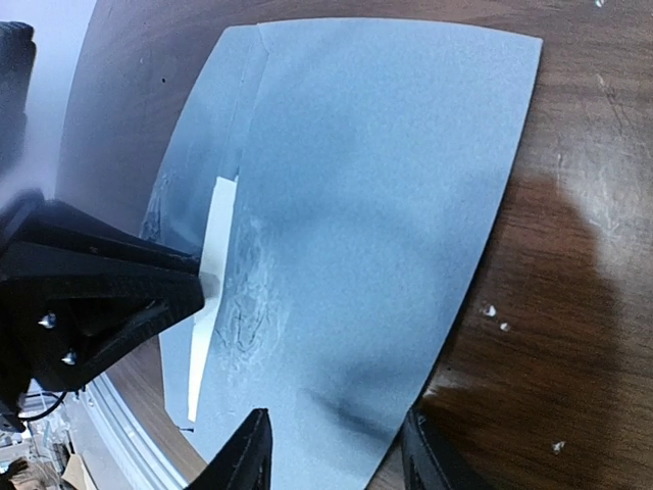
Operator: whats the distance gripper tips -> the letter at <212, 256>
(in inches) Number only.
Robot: 3.5
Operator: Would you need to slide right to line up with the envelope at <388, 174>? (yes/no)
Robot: yes
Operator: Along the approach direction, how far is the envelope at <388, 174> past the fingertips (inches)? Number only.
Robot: 1.3
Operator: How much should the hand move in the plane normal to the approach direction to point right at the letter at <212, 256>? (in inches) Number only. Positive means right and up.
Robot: -2.1, 0.9
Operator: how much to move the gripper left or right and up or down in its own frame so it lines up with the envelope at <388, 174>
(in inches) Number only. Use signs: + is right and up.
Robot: 0.6, 2.6
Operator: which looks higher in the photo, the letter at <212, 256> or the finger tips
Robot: the letter at <212, 256>
